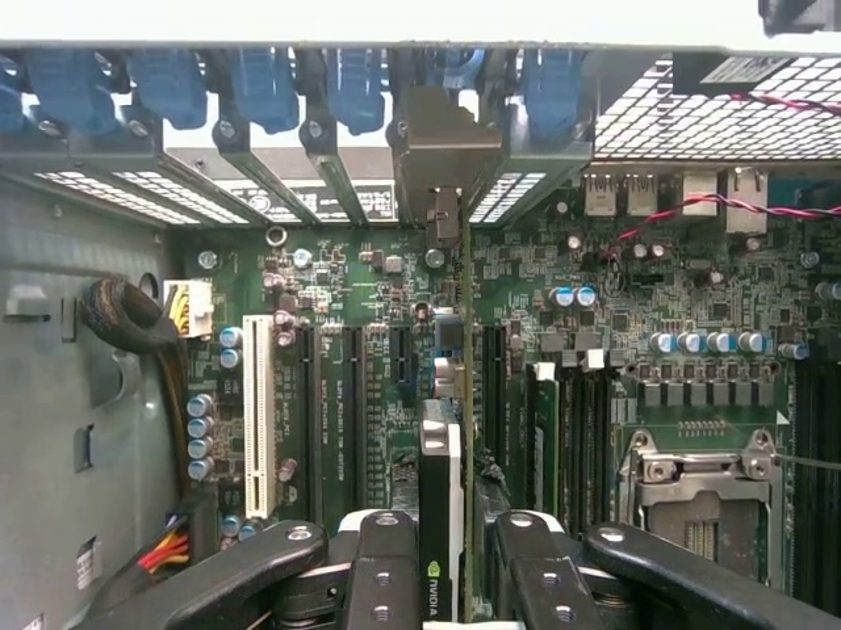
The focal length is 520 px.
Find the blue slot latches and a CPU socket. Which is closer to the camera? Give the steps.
Blue slot latches: at (270, 84), depth ≈ 10.7 cm
CPU socket: at (697, 486), depth ≈ 22.9 cm
Depths: 10.7 < 22.9
Answer: blue slot latches
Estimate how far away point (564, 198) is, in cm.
22.6
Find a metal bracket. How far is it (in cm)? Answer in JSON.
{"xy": [439, 166], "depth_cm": 13.1}
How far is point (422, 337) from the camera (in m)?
0.230
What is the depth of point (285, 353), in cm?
22.8
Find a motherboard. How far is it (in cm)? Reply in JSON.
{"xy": [657, 302], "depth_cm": 23.2}
